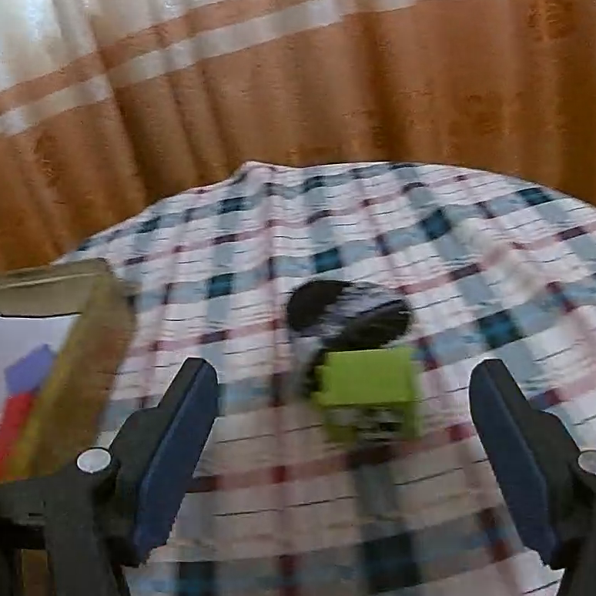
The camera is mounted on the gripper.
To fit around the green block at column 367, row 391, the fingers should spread 1.7in.
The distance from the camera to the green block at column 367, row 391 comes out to 7.6in.
